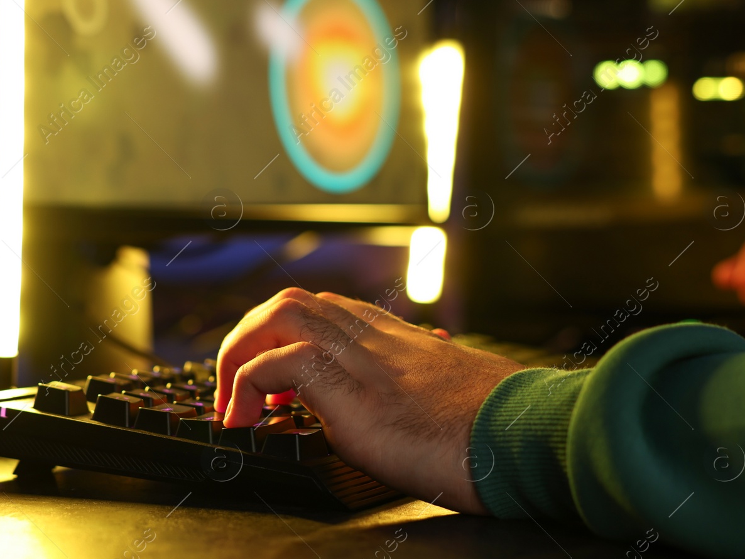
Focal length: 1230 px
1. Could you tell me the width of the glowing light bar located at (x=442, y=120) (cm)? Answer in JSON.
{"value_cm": 3.0}
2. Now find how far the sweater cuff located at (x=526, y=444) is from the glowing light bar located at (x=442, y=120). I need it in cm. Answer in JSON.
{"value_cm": 58.8}
